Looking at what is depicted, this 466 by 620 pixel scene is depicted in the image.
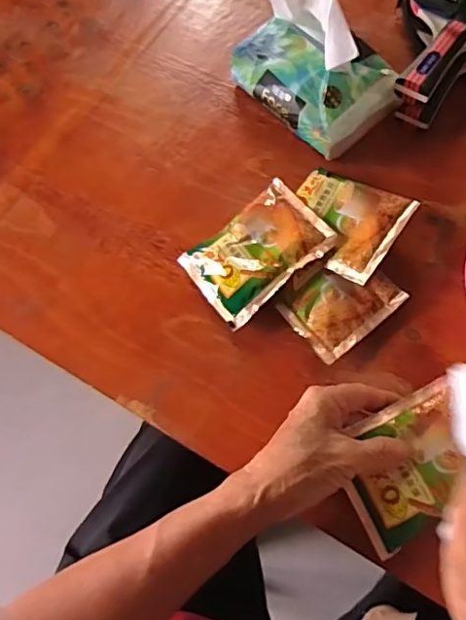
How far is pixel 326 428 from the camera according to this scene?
0.373 metres

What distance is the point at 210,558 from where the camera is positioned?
1.165ft

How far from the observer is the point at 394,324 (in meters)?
0.446

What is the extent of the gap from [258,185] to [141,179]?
0.361 ft

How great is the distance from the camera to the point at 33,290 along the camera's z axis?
507 millimetres

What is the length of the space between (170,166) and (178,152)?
17 mm

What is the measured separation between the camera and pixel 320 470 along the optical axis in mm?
352

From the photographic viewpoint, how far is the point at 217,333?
46.5 centimetres

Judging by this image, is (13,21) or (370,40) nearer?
(370,40)

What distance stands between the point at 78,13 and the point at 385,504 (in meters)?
0.586

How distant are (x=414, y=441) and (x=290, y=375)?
107 millimetres

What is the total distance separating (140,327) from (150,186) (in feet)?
0.451

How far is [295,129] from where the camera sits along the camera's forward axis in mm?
501

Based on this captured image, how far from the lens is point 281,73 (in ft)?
1.624

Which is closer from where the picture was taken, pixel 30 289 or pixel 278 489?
pixel 278 489

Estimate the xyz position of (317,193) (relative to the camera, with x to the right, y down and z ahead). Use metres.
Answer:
(0.075, -0.101, 0.469)

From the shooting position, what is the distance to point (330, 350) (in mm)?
434

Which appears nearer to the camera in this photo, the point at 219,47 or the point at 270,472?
the point at 270,472

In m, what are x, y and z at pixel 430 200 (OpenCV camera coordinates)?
(0.177, -0.098, 0.475)

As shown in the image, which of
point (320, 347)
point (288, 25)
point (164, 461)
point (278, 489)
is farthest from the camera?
point (164, 461)

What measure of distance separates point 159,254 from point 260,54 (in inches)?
8.12

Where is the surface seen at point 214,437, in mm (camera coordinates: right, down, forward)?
(-11, 97, 438)

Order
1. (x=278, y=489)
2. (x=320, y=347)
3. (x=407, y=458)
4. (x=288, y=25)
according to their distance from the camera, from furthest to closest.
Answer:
(x=288, y=25) → (x=320, y=347) → (x=407, y=458) → (x=278, y=489)
